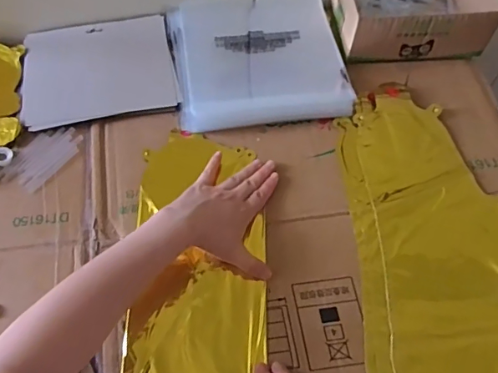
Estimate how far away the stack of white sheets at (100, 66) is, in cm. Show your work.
Opposite edges: (21, 84), (172, 58)
Real size ≈ 20.7 cm
Size in the image = √((172 − 21)² + (84 − 58)²) = 153 px
Focal length ≈ 470 px
Distance = focal length × real size / size in the image = 470 × 20.7 / 153 = 63.6 cm
